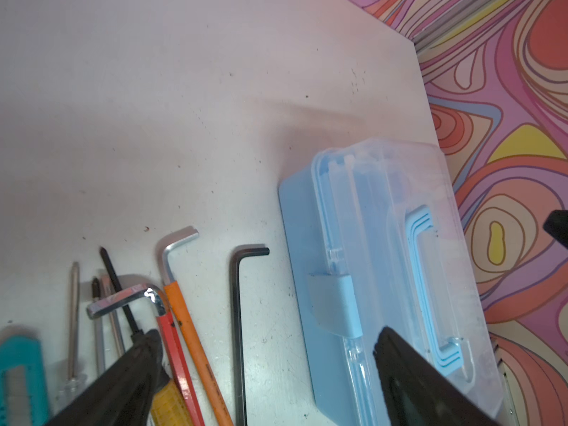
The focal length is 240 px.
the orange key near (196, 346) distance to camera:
195 millimetres
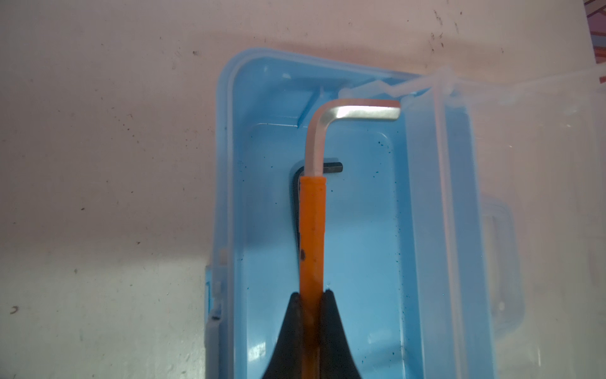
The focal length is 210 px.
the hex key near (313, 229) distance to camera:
88 millimetres
